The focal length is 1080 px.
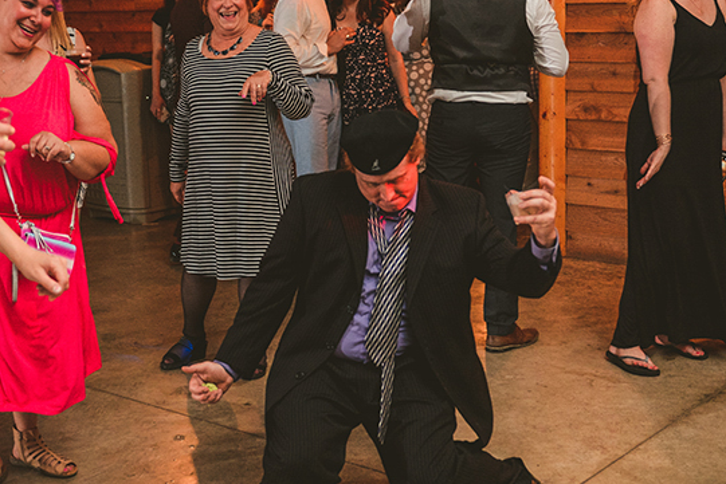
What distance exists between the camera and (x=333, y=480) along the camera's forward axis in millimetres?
3050

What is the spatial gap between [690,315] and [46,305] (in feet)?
8.46

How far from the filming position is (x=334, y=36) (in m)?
5.69

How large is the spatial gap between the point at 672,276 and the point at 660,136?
58 centimetres

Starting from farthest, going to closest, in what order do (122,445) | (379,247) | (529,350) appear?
(529,350) > (122,445) > (379,247)

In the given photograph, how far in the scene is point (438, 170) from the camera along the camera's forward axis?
15.0 ft

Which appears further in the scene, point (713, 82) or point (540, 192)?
point (713, 82)

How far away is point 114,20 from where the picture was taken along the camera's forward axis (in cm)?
868

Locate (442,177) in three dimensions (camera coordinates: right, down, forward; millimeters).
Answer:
(333, -273, 4567)

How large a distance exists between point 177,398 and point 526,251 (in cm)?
189

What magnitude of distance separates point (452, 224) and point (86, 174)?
1125 mm

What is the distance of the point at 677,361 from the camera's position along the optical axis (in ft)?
14.7

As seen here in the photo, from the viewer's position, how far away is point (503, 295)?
4603mm

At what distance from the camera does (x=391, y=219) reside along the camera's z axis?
2.96 meters

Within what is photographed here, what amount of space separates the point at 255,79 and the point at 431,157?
2.89ft

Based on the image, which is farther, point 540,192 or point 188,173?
point 188,173

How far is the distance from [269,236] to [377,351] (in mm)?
1408

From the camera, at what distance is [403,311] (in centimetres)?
296

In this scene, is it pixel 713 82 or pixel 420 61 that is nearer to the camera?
pixel 713 82

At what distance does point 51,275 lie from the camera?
2066mm

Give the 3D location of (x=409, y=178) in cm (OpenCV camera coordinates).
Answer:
(12, -17, 287)

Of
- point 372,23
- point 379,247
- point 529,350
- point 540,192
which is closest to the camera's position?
point 540,192

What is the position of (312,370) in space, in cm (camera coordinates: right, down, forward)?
(-14, 36, 300)
